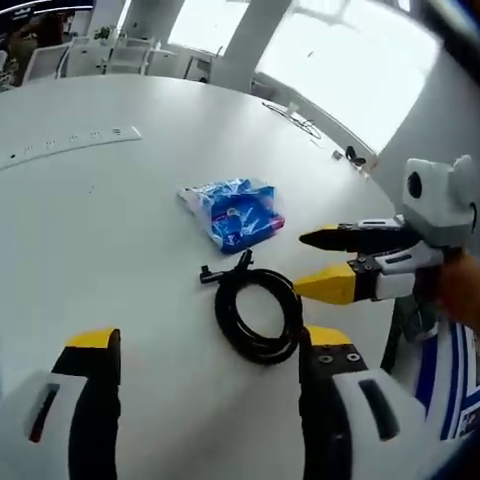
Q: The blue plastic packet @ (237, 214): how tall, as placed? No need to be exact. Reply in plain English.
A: The blue plastic packet @ (237, 214) rises 4 cm from the work surface.
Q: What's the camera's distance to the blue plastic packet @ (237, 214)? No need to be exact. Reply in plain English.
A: From the viewpoint of this photo, the blue plastic packet @ (237, 214) is 26 cm away.
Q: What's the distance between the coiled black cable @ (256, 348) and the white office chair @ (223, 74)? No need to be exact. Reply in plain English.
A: The distance separating the coiled black cable @ (256, 348) and the white office chair @ (223, 74) is roughly 141 cm.
